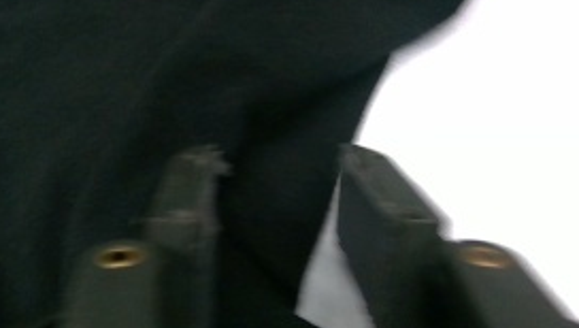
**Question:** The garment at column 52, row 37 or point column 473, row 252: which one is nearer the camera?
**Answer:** point column 473, row 252

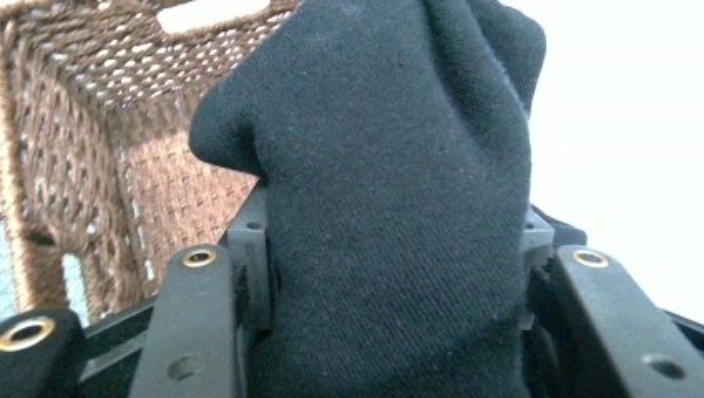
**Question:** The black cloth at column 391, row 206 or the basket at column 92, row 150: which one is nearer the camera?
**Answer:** the black cloth

